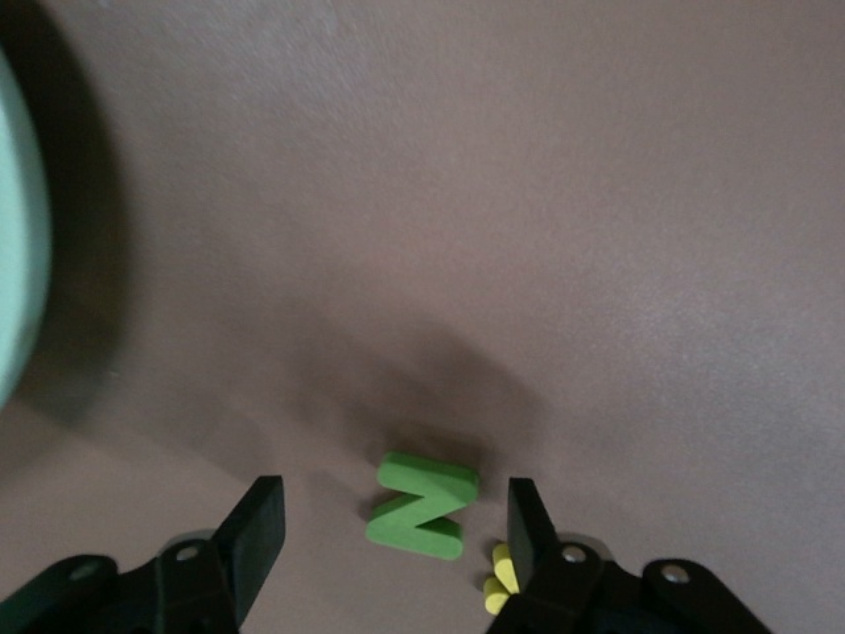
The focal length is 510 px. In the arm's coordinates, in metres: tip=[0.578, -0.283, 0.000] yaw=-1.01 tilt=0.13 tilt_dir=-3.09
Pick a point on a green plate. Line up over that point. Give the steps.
Green plate: pixel (24, 218)
Spot straight below the gripper: (394, 516)
Gap right in the image ≈ -0.086 m
Gap up in the image ≈ 0.095 m
Image right, in the arm's axes = (cos(yaw), sin(yaw)) = (cos(-1.01), sin(-1.01)) = (0.532, -0.847)
Image up, in the arm's axes = (-sin(yaw), cos(yaw)) = (0.847, 0.532)
Move = gap right × image right + gap up × image up = -0.086 × (0.532, -0.847) + 0.095 × (0.847, 0.532) = (0.035, 0.123) m
New position = tip + move = (0.578, -0.283) + (0.035, 0.123) = (0.613, -0.160) m
Distance to move = √(0.035² + 0.123²) = 0.128 m
Already lined up (within 0.02 m)? 0.128 ≥ 0.02, so no
